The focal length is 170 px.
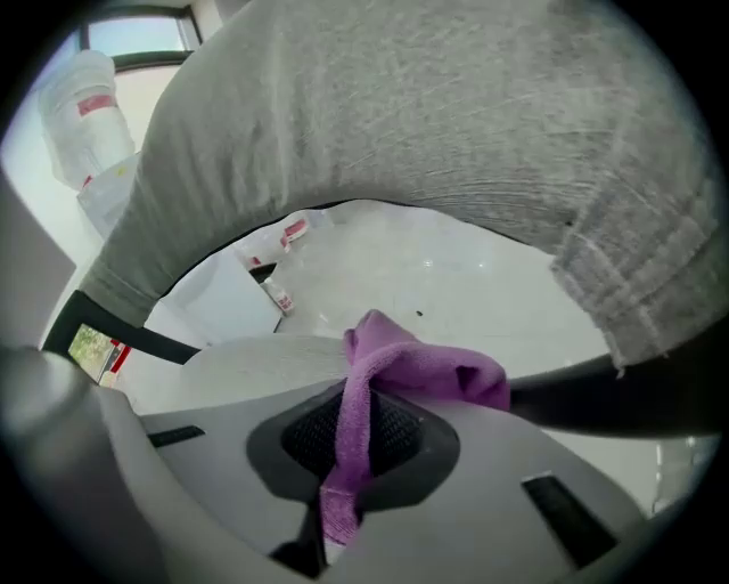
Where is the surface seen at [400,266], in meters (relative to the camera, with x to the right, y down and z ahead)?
(0.204, -0.155, 0.882)

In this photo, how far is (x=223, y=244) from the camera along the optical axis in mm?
186

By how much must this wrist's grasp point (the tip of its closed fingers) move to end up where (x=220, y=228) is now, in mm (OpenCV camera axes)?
(-167, -136, 63)

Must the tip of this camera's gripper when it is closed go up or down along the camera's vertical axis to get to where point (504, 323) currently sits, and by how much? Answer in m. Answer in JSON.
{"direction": "down", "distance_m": 0.051}

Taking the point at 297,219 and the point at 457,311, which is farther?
the point at 297,219

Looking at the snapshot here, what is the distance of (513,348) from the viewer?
0.475 metres

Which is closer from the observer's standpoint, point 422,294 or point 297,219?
point 422,294

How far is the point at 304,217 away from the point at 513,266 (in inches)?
50.61

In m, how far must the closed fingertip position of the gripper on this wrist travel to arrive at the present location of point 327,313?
0.692

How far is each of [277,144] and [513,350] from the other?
30.30 inches

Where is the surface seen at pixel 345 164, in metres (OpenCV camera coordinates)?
(-0.011, -0.091, 0.103)

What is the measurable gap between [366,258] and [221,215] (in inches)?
33.94

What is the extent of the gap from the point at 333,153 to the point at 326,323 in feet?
2.282

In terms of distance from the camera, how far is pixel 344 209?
1.354 meters

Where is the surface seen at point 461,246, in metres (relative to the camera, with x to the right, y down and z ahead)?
(0.577, -0.282, 0.889)

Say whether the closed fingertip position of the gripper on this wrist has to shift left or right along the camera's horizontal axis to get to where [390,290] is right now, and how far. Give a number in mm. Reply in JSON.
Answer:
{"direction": "right", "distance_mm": 139}

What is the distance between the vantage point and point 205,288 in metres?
0.447

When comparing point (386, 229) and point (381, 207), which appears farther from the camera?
point (381, 207)

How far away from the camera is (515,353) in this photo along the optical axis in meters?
0.462

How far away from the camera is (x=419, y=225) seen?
1132 mm

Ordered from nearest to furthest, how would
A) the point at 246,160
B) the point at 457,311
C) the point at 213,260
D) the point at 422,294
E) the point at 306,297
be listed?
the point at 246,160
the point at 213,260
the point at 457,311
the point at 422,294
the point at 306,297

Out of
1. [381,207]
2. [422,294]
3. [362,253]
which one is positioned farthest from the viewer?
[381,207]

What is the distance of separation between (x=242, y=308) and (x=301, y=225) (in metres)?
0.703

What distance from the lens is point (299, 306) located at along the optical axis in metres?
0.846

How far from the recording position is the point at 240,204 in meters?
0.156

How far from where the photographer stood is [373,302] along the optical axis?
762mm

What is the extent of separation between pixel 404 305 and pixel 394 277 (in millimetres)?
178
